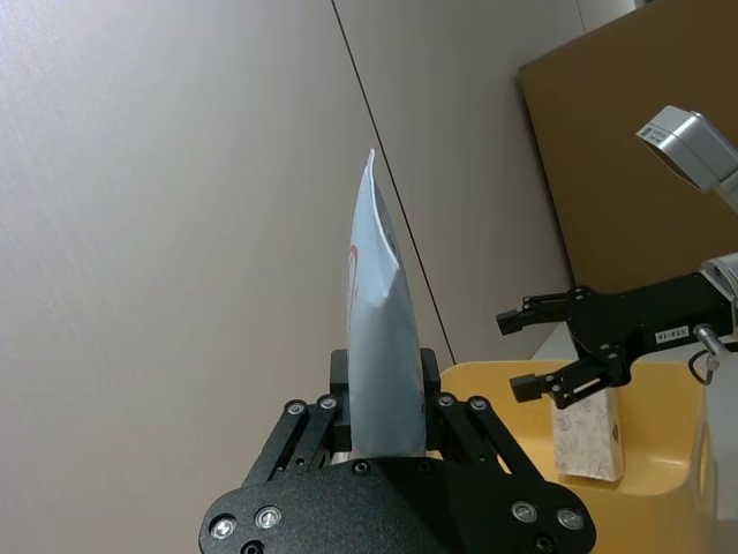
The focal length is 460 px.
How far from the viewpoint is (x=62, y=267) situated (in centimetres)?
33.9

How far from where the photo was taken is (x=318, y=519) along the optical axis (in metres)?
0.120

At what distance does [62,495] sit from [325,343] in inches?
10.48

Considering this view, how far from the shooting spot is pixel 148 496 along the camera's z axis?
0.364 metres

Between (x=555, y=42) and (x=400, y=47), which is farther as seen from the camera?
(x=555, y=42)

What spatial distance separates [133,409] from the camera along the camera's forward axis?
0.364 m

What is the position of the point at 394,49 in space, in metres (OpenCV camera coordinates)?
(0.039, -0.329, 0.645)

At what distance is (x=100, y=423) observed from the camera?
1.137ft

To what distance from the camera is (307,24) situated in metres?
0.532

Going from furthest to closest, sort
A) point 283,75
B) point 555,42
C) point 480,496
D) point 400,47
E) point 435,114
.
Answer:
point 555,42 > point 435,114 > point 400,47 > point 283,75 > point 480,496

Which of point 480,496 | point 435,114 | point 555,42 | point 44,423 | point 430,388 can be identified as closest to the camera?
point 480,496

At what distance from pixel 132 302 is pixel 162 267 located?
0.039 m

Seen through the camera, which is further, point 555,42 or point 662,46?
point 555,42

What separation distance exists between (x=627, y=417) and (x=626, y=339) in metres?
0.274

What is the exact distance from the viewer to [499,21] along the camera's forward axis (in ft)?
2.888

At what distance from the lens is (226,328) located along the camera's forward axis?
1.401 ft

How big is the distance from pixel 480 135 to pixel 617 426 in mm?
510

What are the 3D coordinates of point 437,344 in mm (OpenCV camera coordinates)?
(100, 93, 650)

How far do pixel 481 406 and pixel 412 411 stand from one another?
2.7cm

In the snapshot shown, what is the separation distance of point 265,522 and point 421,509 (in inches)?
1.64

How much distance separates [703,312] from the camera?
297 millimetres

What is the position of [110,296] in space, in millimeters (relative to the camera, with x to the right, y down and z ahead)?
(-206, 13, 360)

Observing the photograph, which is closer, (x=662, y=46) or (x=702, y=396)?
(x=702, y=396)
